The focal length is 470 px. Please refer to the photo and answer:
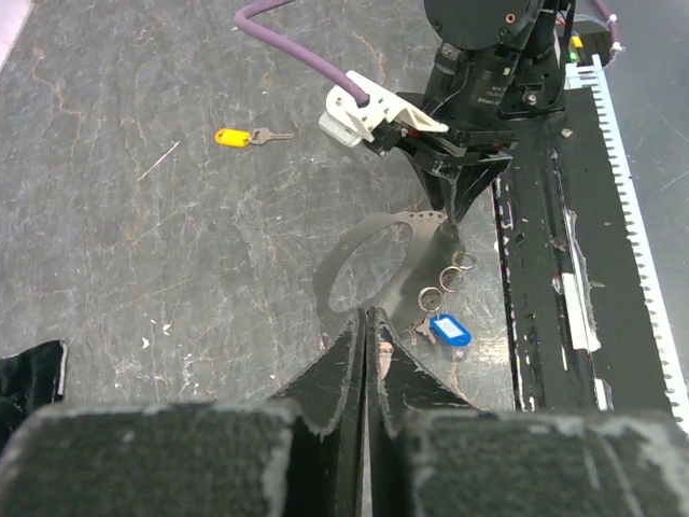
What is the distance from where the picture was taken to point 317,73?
589 mm

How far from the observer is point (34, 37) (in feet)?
2.490

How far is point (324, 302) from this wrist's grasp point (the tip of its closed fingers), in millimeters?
303

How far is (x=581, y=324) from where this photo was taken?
386 mm

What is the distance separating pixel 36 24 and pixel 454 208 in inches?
30.45

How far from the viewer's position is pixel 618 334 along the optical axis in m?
0.374

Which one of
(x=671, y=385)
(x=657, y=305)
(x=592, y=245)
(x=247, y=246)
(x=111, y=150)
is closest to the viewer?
(x=671, y=385)

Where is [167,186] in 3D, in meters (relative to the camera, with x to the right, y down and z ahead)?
(-0.207, -0.084, 0.558)

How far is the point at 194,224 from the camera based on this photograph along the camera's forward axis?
0.525 m

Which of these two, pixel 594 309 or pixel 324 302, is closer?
pixel 594 309

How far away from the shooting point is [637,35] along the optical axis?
0.508 metres

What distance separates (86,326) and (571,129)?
54.3cm

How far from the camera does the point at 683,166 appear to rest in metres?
0.427

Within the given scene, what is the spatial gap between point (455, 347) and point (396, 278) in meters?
0.086

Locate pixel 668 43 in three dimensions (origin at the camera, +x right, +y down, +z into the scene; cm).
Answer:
(36.1, -24.0, 49.4)

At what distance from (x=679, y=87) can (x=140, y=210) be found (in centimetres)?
60.7

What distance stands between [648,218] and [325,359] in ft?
1.399

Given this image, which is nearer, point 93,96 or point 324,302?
point 324,302

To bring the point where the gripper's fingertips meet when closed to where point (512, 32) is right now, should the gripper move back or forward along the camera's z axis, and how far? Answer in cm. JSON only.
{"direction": "forward", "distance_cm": 9.2}

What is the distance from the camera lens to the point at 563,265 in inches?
16.24

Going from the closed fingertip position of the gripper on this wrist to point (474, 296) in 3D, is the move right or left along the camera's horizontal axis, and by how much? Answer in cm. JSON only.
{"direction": "right", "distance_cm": 11.2}

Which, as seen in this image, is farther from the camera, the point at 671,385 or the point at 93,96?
the point at 93,96

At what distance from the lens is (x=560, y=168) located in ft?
1.487

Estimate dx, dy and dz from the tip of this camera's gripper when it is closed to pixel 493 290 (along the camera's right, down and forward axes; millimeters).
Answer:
(129, 10, 269)

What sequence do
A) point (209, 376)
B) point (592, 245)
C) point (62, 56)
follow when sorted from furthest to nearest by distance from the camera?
point (62, 56) → point (209, 376) → point (592, 245)

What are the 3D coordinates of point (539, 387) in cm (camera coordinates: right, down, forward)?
(16.1, 10.6, 37.4)

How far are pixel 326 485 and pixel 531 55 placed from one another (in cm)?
55.6
